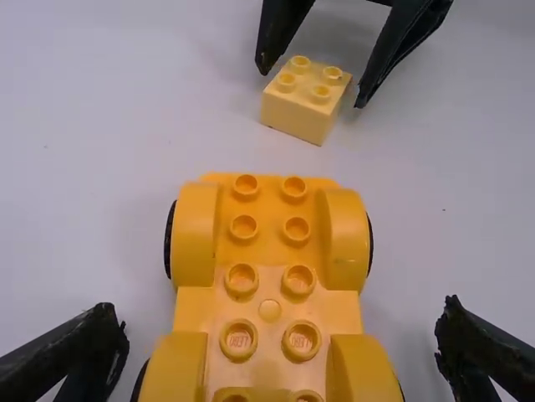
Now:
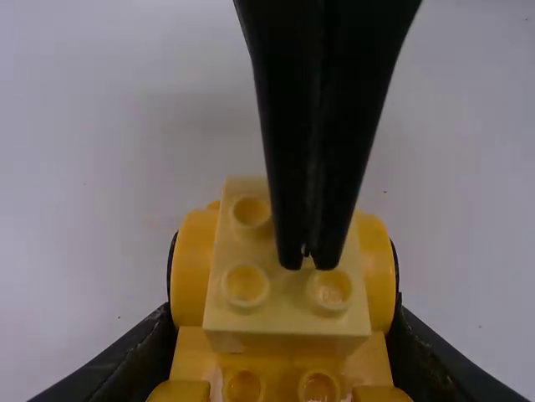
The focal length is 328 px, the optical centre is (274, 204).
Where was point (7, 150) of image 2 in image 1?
[106, 106]
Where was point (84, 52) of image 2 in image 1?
[181, 32]
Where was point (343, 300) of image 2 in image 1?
moved
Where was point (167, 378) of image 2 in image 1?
on the gripper
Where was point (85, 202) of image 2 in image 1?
[167, 166]
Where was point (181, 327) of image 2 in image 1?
on the gripper
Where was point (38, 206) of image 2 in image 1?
[126, 161]
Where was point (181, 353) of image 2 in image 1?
on the gripper
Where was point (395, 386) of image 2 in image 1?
on the gripper
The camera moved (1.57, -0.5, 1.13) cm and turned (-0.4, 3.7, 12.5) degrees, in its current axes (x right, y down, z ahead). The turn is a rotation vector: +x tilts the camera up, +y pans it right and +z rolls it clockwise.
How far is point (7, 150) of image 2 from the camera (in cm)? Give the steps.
In image 1: (106, 106)
Lens distortion: small
With the camera's turn undone = (106, 106) rotated by (0.4, -3.7, -12.5) degrees = (60, 142)
Disparity in x = 60 - 7 = 53 px
Pixels from centre = 60 - 274 = -214 px
Depth = (focal length * move right - pixels from centre * move ahead) / disparity = (328 * 1.57 - (-214) * 1.13) / 53 = (514.96 - (-241.82)) / 53 = 756.78 / 53 = 14.3 cm
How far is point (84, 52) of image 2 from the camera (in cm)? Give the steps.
In image 1: (181, 32)
Lens distortion: small
With the camera's turn undone = (181, 32) rotated by (0.4, -3.7, -12.5) degrees = (121, 52)
Disparity in x = 121 - 84 = 37 px
Pixels from centre = 121 - 274 = -153 px
Depth = (focal length * move right - pixels from centre * move ahead) / disparity = (328 * 1.57 - (-153) * 1.13) / 37 = (514.96 - (-172.89)) / 37 = 687.85 / 37 = 18.6 cm
